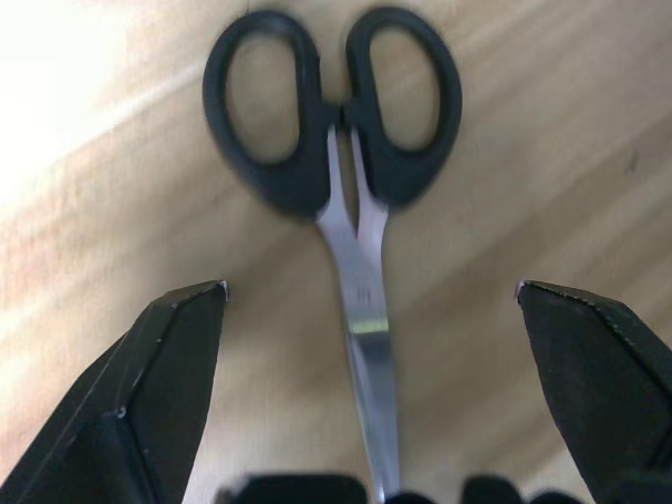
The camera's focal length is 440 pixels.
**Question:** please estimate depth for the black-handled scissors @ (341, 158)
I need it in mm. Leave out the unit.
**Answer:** 116

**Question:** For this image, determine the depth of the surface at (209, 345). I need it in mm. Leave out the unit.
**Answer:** 89

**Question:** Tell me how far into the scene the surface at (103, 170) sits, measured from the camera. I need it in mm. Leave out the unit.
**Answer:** 109

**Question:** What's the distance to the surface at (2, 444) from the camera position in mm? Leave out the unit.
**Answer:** 99

